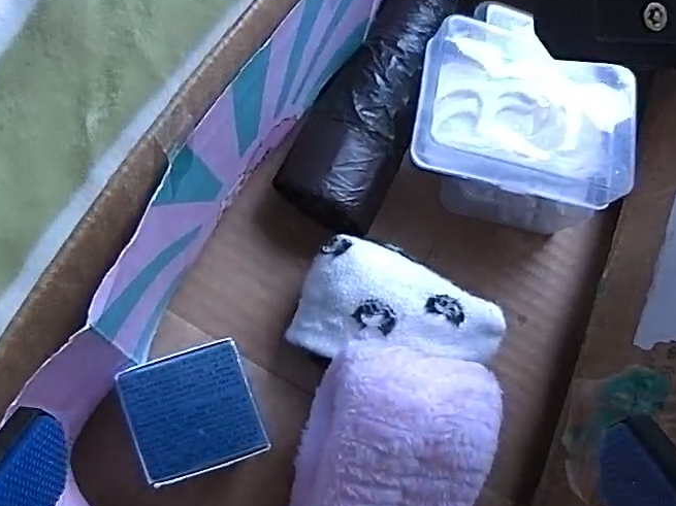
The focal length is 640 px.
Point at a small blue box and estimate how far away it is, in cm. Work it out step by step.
Pixel: (189, 407)
Edges: (171, 355), (211, 470)
Size in pixels = sqrt((211 - 171)^2 + (470 - 355)^2) = 122 px
Real size ≈ 3.7 cm
Distance from the camera = focal length * real size / size in pixels = 640 * 3.7 / 122 = 19.4 cm
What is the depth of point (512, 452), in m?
0.243
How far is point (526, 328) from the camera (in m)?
0.261
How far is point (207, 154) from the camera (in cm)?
17.2
